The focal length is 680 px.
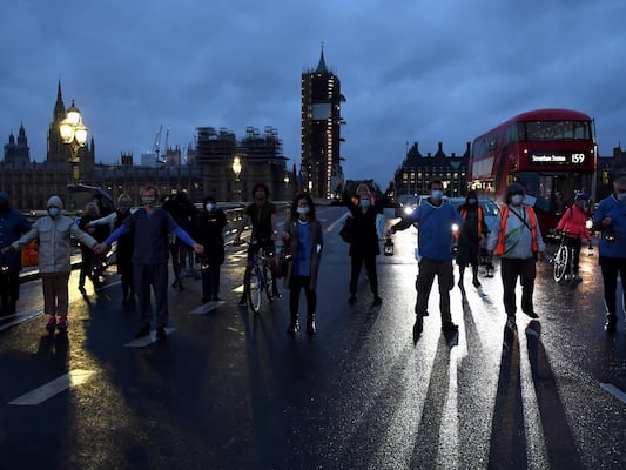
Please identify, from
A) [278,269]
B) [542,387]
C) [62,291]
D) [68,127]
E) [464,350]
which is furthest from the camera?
[68,127]

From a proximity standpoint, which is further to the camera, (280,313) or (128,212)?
(128,212)

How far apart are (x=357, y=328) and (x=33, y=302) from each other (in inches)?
234

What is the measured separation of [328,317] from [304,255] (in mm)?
1269

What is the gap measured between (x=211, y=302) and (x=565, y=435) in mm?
7475

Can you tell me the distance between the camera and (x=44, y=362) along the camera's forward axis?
718cm

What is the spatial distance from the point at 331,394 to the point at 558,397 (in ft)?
6.29

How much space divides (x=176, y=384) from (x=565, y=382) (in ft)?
11.7

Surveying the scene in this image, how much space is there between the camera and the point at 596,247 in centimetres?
2386

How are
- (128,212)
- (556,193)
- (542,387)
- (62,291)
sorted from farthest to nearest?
1. (556,193)
2. (128,212)
3. (62,291)
4. (542,387)

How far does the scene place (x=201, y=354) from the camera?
7.51 meters

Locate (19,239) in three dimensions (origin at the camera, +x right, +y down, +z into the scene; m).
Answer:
(-4.21, 0.06, 9.84)

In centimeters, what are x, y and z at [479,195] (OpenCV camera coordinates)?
(729, -171, 2980)

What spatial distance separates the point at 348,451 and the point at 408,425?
0.72m

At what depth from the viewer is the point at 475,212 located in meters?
12.9

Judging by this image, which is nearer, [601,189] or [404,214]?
[404,214]

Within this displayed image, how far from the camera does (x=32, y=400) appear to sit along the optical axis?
5748 millimetres

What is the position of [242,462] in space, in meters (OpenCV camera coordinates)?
(-0.45, 1.45, 4.32)

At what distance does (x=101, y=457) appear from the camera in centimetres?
442

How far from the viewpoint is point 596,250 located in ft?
72.3

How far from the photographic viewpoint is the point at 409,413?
5.33 metres

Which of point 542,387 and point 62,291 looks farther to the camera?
point 62,291

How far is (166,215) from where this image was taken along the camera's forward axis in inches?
338
